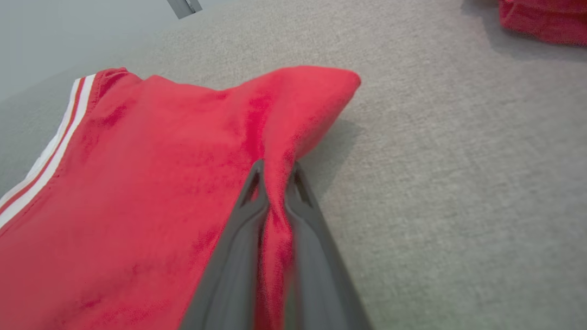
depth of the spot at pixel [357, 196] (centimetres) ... 12
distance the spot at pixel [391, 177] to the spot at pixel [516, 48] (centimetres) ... 10
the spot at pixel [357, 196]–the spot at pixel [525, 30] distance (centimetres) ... 13
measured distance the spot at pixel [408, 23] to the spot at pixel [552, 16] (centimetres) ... 7
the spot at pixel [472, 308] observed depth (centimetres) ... 9
